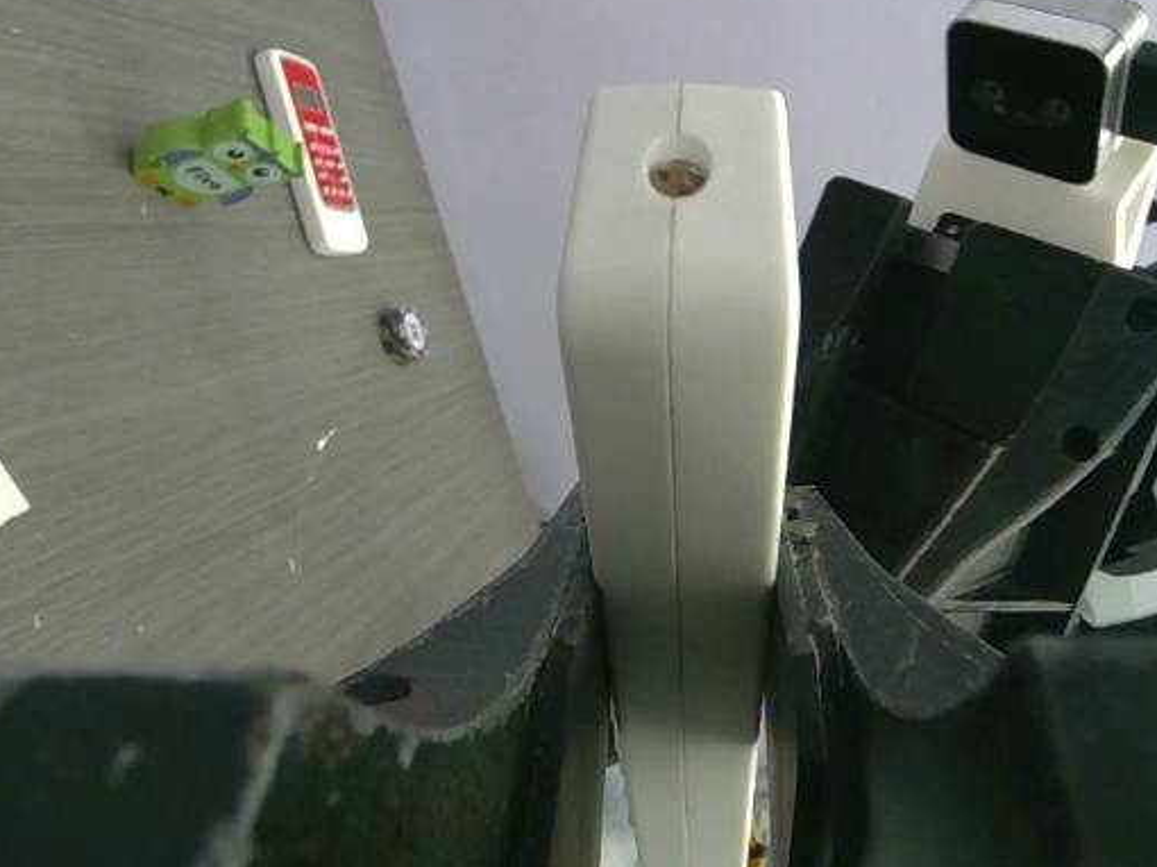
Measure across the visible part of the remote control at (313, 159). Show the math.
True size ≈ 13.2 cm
Edges: (282, 52), (342, 254)
Size in pixels = sqrt((342 - 282)^2 + (254 - 52)^2) = 211 px
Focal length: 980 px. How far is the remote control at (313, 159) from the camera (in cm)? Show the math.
Depth = focal length * true size / size in pixels = 980 * 13.2 / 211 = 61.3 cm
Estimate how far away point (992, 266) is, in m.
0.24
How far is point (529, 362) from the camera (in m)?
0.89
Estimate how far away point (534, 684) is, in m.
0.07
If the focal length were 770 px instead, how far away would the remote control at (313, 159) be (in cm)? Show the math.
Depth = focal length * true size / size in pixels = 770 * 13.2 / 211 = 48.2 cm
